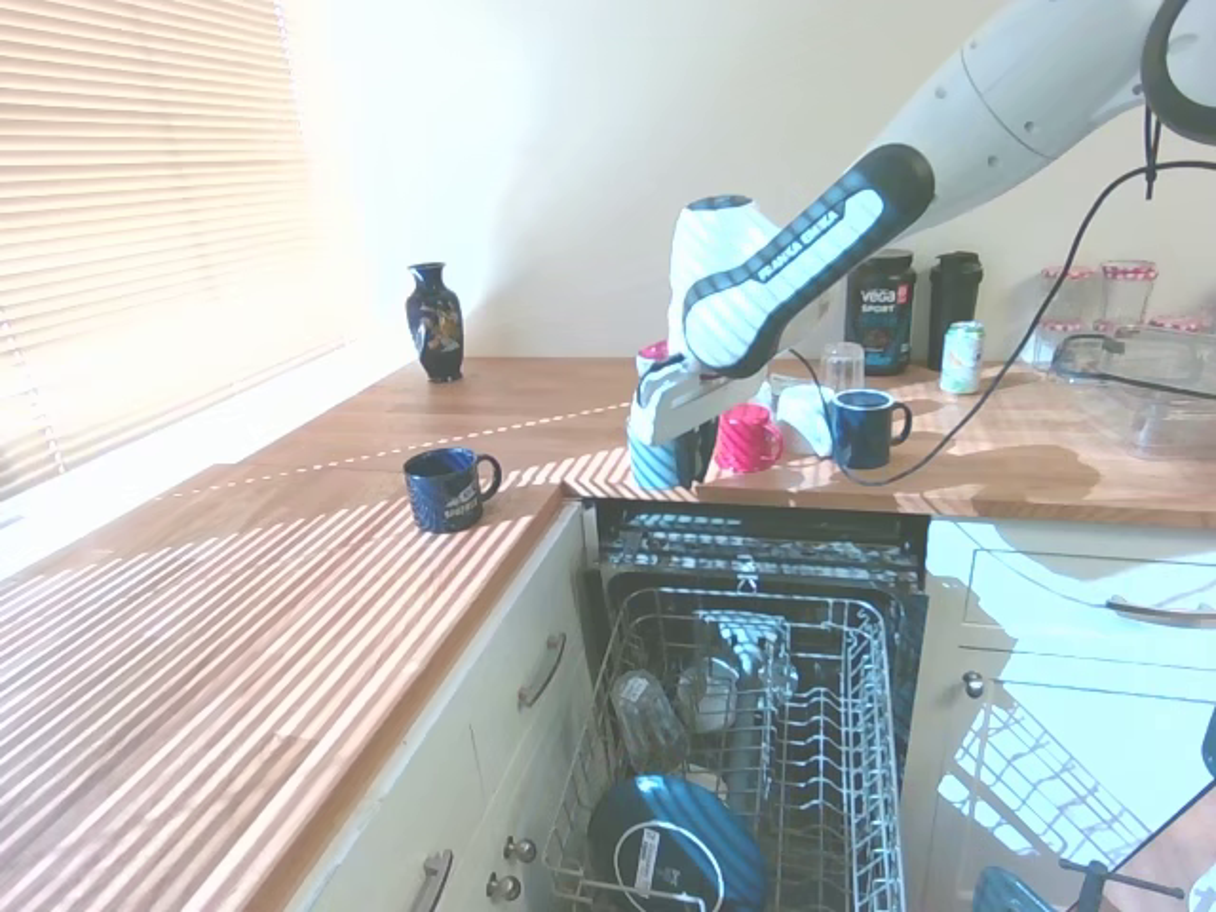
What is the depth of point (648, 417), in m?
0.82
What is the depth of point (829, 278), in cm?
60.6
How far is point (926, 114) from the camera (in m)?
0.55
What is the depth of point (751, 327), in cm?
65.5
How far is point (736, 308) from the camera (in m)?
0.66
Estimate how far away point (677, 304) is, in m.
0.80
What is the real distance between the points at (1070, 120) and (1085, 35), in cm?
5.3
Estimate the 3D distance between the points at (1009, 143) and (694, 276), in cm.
30.8
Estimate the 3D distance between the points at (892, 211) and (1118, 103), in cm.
14.8
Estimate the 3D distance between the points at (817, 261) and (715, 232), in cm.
16.2
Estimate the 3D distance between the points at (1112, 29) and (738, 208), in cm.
32.8
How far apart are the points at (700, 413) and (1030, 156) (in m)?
0.42
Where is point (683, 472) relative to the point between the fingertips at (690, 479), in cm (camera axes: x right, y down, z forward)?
-1.1, -1.0, -1.4
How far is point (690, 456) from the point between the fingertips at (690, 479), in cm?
5.4
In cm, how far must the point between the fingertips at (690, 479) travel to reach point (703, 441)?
6.3
